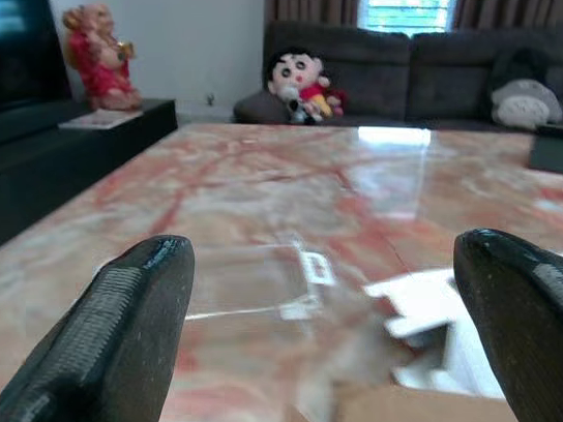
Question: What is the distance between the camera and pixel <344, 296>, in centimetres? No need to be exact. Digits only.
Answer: 35

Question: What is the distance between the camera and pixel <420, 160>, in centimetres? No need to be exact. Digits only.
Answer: 70

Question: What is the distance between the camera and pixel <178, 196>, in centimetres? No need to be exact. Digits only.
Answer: 56

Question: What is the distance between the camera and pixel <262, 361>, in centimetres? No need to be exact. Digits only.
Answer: 29

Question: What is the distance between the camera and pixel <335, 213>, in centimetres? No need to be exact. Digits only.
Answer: 51

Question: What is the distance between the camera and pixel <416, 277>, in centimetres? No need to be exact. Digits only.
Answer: 32

